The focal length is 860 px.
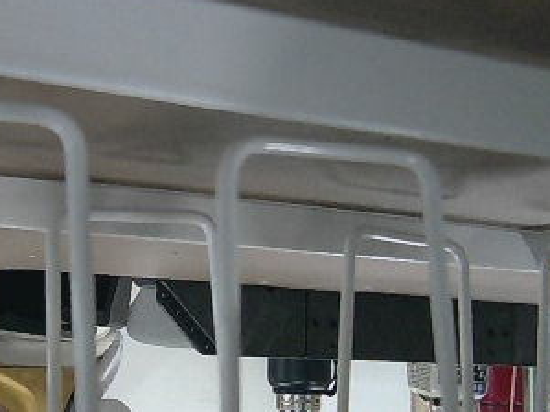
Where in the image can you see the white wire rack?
(309, 45)

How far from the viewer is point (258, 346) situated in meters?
0.568

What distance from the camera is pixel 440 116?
0.454ft

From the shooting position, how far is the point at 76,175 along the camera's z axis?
14.0 cm

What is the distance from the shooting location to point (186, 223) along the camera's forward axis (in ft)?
0.854

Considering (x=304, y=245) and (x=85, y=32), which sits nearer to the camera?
(x=85, y=32)

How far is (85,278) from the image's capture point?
5.54 inches

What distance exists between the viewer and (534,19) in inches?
5.29

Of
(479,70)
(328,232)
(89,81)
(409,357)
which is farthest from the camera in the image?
(409,357)

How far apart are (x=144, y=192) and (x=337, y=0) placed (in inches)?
5.38

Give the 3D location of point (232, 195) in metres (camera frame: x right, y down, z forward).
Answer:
(-0.007, -0.002, 0.151)

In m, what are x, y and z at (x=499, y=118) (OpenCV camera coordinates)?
(0.035, -0.014, 0.144)

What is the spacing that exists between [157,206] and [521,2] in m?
0.149

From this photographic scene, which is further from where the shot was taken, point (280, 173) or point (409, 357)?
point (409, 357)

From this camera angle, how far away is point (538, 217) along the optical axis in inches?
11.96

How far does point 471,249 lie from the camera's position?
316 mm

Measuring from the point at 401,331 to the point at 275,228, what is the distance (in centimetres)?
35.9

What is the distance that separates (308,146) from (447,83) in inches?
1.51
